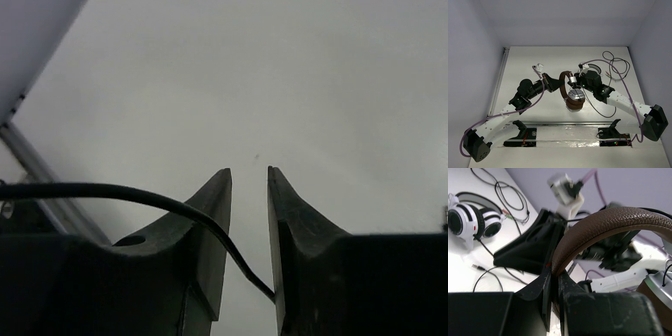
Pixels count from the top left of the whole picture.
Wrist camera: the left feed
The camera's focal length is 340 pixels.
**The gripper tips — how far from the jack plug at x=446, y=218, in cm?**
About 20.8 cm from the jack plug at x=446, y=218.

